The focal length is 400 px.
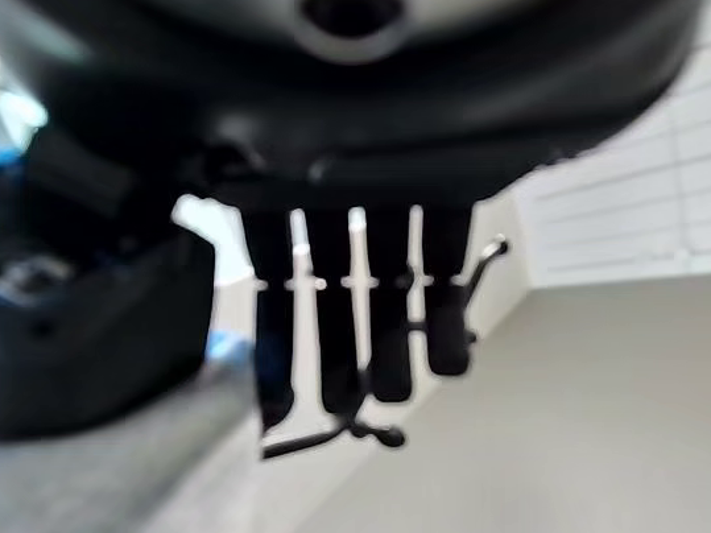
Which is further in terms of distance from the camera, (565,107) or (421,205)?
(421,205)

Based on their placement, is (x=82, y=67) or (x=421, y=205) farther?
(x=421, y=205)

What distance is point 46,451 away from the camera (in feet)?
0.21

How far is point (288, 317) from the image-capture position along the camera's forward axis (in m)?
0.12

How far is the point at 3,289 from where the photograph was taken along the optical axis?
55 mm

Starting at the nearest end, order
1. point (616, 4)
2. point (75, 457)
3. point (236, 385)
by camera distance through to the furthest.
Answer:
1. point (616, 4)
2. point (75, 457)
3. point (236, 385)

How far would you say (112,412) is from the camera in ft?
0.22

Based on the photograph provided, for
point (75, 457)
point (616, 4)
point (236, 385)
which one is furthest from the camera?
point (236, 385)

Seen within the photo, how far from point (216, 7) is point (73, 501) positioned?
0.247ft

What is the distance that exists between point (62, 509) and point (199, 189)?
0.06 meters

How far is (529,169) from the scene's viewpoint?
2.58 inches

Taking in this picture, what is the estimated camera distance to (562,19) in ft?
0.15

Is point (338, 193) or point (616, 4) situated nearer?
point (616, 4)

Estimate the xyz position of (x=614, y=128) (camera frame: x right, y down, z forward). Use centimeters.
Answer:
(3.8, -2.0, 5.8)

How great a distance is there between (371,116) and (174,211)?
0.04 meters

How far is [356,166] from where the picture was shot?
0.07 metres

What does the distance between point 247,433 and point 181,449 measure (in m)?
0.02

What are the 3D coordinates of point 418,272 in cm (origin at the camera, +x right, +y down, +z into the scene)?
(2.0, 0.2, 12.2)

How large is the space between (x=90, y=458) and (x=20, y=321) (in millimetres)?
26

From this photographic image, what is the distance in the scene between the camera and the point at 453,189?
0.238 ft

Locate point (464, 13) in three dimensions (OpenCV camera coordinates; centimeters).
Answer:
(1.4, -3.1, 5.2)

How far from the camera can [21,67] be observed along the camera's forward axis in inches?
2.01

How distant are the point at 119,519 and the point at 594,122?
9.7cm
